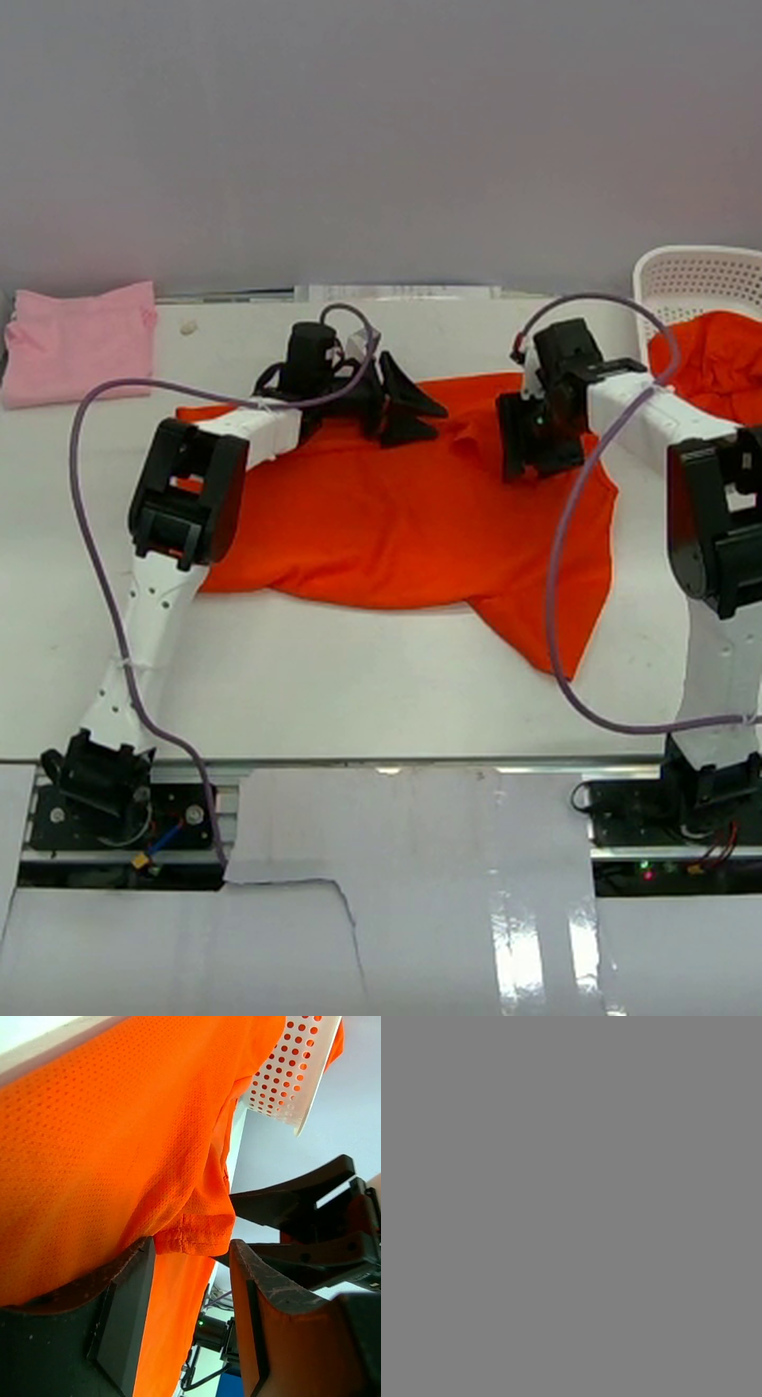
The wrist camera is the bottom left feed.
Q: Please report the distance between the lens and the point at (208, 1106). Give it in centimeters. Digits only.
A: 16.8
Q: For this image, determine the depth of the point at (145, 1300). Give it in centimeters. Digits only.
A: 13.9
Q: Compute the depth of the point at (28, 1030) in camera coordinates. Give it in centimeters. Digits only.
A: 6.4
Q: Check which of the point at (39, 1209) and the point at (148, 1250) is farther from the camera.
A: point at (148, 1250)
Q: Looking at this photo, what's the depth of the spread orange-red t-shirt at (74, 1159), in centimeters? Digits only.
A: 8.6
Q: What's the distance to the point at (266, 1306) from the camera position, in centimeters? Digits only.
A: 7.1
